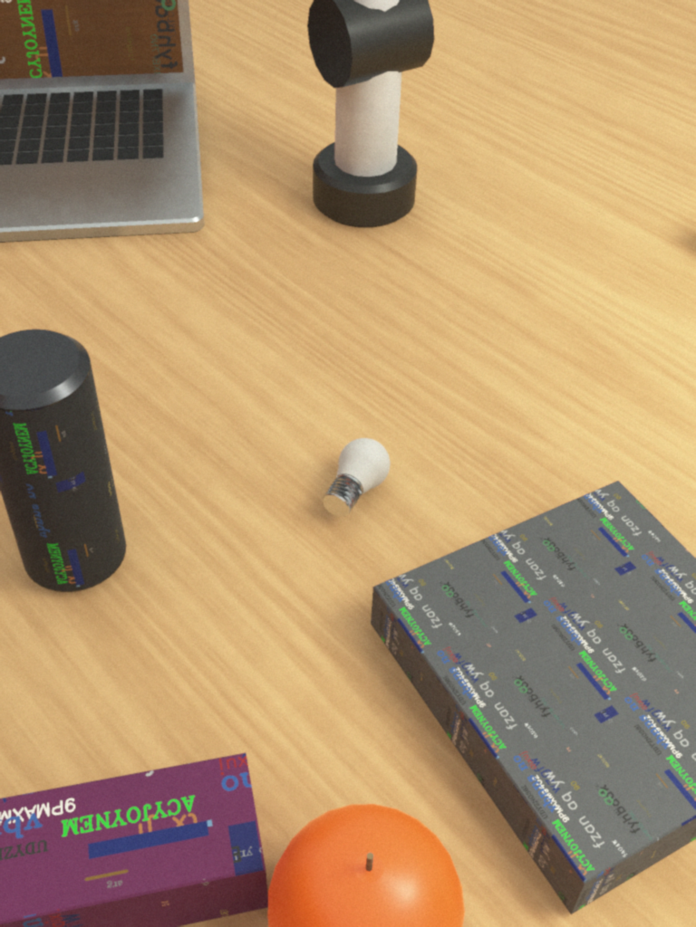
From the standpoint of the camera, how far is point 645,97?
0.93 metres

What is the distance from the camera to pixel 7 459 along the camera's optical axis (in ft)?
1.55

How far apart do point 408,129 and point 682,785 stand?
0.61m

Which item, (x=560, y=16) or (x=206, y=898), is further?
(x=560, y=16)

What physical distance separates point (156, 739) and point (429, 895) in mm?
162

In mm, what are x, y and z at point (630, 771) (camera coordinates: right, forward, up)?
(118, 445, -129)

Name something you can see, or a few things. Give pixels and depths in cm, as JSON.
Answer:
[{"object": "can", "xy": [56, 463], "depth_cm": 47.4}, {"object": "box", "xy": [565, 682], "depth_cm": 47.5}]

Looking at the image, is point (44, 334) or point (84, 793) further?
point (44, 334)

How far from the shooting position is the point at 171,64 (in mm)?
894

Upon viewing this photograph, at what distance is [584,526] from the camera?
0.54 m

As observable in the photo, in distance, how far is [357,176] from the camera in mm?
762

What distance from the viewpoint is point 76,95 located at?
882mm

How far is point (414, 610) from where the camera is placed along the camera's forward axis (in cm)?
50.0

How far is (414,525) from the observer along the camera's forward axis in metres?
0.58

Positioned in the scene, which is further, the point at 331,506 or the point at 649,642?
the point at 331,506

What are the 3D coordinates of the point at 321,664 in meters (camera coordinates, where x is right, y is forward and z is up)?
(-0.013, 0.516, -0.098)

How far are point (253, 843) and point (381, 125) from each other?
504mm

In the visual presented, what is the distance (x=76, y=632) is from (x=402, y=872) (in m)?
0.22
